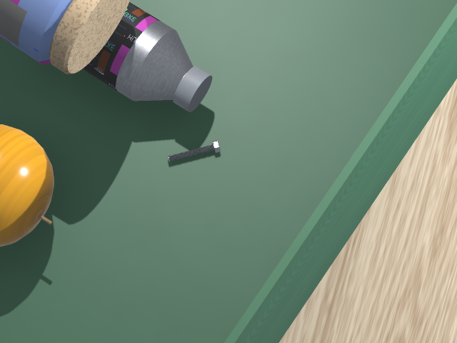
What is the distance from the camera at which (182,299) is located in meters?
1.13

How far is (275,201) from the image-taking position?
1.15m

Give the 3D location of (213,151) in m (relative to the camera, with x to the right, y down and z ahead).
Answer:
(-0.011, -0.015, 1.163)

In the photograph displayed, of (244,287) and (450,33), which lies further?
(244,287)

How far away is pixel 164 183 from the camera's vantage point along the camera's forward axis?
1.16 m

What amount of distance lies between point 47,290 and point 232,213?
0.14 meters

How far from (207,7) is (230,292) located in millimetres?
218

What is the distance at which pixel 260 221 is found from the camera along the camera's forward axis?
3.755ft

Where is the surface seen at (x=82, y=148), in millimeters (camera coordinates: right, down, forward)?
(-104, -16, 1166)

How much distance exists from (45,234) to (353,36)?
0.873 feet

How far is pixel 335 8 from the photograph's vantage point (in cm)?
119.8

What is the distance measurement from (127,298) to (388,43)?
0.27 meters

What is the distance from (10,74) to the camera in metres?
1.19

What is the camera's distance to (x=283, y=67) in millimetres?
1183

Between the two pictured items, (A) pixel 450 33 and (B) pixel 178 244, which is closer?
(A) pixel 450 33

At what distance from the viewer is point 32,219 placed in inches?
43.25

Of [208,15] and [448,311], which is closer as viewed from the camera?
[448,311]
